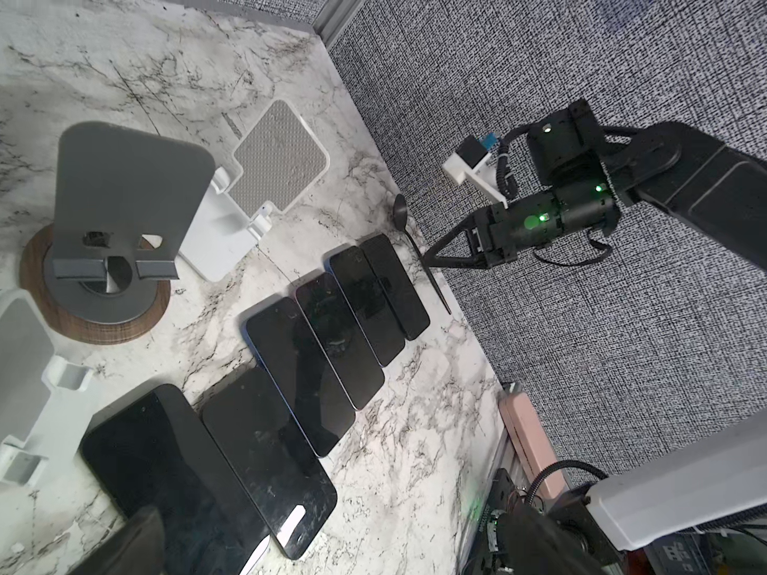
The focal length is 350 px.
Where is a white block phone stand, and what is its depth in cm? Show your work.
Position in the image: (283, 159)
Edge pixels: (183, 258), (308, 127)
Size in pixels = sqrt((308 - 183)^2 + (258 - 127)^2) = 181 px
Physical size ≈ 14.9 cm
Depth = focal length * physical size / size in pixels = 350 * 14.9 / 181 = 28.8 cm
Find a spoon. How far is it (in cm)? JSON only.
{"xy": [399, 214], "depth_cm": 57.1}
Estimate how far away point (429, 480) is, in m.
0.45
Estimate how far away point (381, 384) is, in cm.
42.9
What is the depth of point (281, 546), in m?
0.29
